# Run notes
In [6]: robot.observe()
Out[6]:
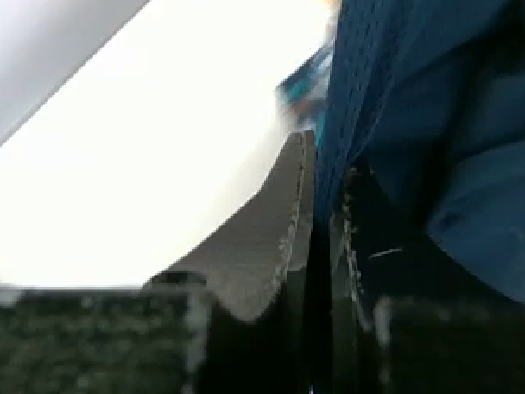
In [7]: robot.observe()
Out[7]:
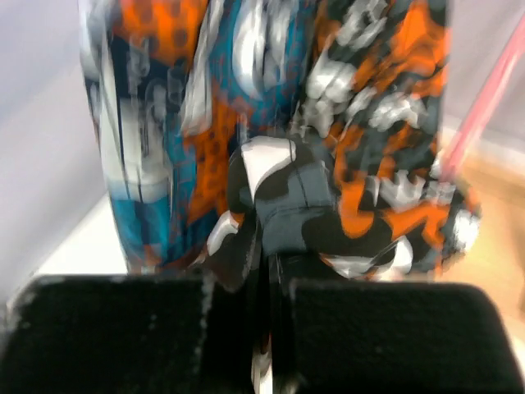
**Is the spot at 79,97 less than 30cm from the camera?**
No

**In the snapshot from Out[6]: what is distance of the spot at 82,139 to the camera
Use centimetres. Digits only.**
64.9

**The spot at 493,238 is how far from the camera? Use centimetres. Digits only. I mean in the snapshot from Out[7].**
50.9

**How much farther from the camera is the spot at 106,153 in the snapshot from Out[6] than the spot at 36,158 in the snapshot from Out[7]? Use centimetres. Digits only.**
14.1

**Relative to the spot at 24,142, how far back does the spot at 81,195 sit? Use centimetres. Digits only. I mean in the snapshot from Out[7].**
12.3

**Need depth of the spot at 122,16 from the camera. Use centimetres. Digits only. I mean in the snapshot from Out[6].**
72.3

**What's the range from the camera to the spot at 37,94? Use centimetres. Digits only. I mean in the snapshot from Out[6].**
69.1

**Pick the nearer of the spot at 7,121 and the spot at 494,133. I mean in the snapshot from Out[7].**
spot at 7,121

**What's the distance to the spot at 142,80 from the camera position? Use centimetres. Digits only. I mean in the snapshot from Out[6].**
67.1

